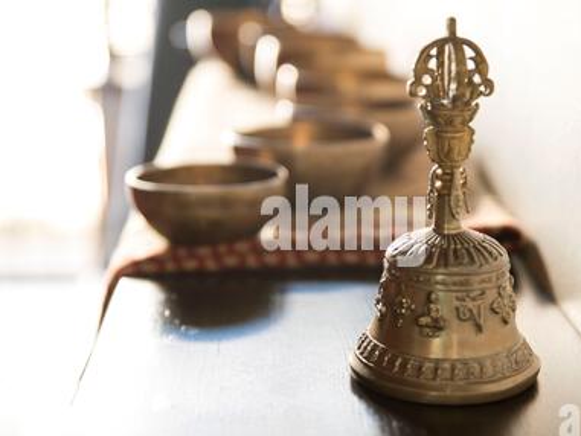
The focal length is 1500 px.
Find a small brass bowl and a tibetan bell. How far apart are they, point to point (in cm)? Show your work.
Small brass bowl: pixel (206, 198), depth ~ 91.2 cm
Tibetan bell: pixel (446, 266), depth ~ 71.3 cm
Difference across the image ~ 13.7 cm
Depth difference = 91.2 - 71.3 = 19.9 cm
Total distance = sqrt(difference across the image**2 + depth difference**2) = sqrt(13.7**2 + 19.9**2) = 24.2 cm
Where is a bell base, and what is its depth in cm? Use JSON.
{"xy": [444, 387], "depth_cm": 70.8}
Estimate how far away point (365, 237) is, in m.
0.954
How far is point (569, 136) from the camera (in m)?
0.849
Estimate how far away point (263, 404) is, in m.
0.713
